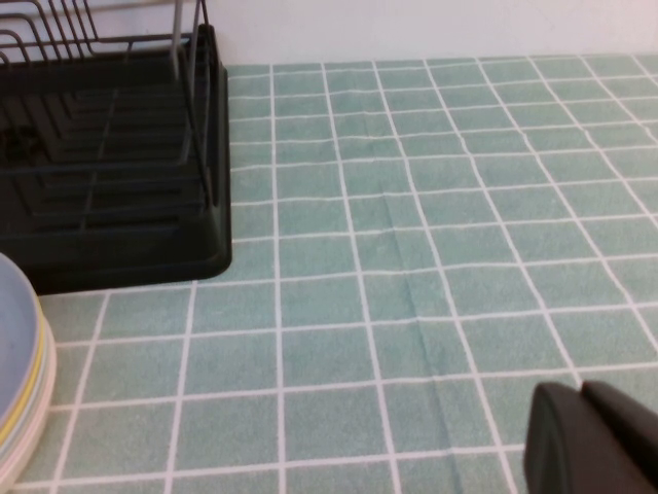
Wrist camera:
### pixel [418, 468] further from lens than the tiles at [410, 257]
Nope.

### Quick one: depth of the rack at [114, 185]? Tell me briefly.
The camera is separated from the rack at [114, 185] by 42.6 cm.

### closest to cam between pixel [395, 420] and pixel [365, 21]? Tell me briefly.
Depth-wise, of pixel [395, 420] and pixel [365, 21], the nearer is pixel [395, 420].

